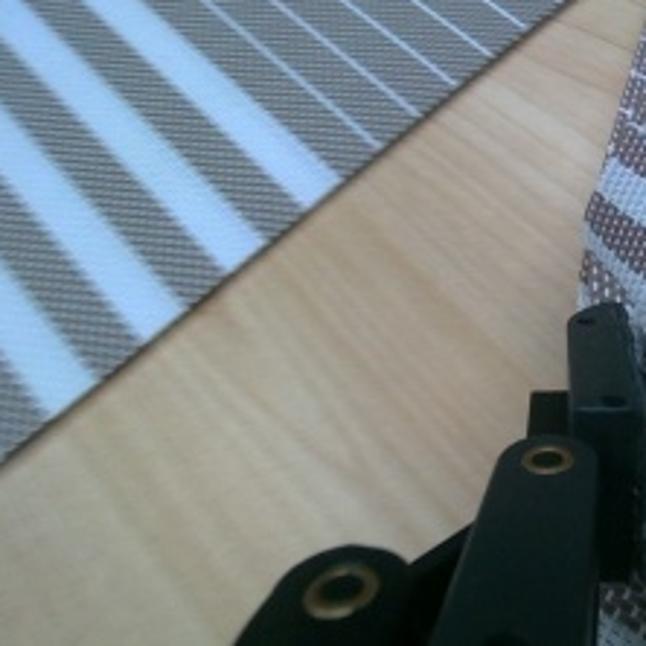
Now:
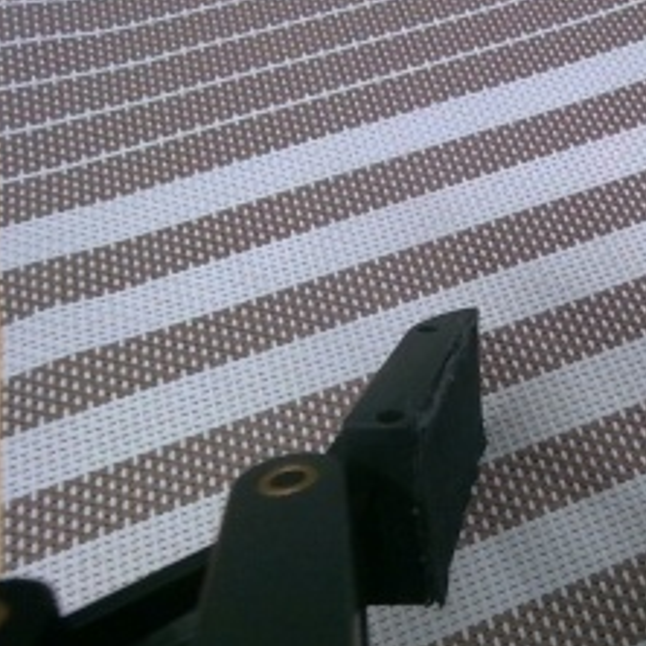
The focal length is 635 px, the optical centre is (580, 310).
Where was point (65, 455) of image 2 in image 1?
out of view
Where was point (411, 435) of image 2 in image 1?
on the gripper
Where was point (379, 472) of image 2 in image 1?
on the gripper
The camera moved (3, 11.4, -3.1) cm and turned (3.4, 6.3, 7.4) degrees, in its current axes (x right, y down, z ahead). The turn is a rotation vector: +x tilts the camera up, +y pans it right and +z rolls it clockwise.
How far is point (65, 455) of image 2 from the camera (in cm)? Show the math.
Same point in image 1: out of view, so can't triangulate
Estimated depth ≈ 11.1 cm
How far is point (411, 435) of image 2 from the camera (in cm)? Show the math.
Same point in image 1: it moves with the camera, so can't triangulate
Estimated depth ≈ 6.6 cm
